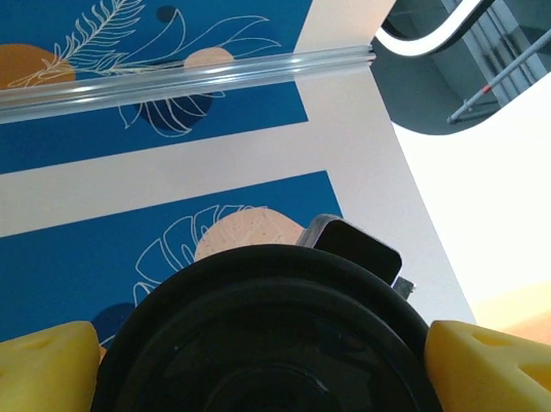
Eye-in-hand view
Work out how far the surface at (524, 112) is from the camera's viewpoint. Report lengths in meters. Use a full sentence.
Measured from the camera, the surface at (524, 112) is 1.72 m away.
Give me the depth of the surface at (70, 6). Report lengths in meters. Use a full sentence.
The range from the camera to the surface at (70, 6) is 0.56 m.
What is the depth value of the surface at (392, 158) in meters? Use a full sentence.
Looking through the camera, the surface at (392, 158) is about 0.84 m away.
